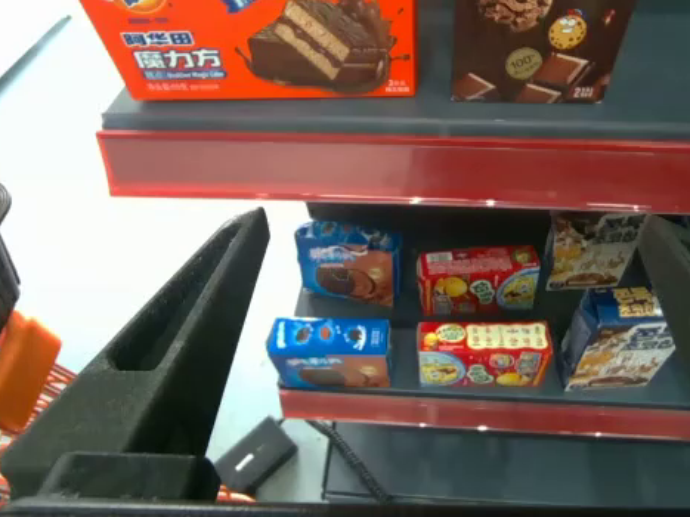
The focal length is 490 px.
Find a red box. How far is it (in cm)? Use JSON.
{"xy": [479, 279], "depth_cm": 61.6}
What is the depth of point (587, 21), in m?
0.246
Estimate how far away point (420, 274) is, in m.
0.615
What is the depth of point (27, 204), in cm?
147.6
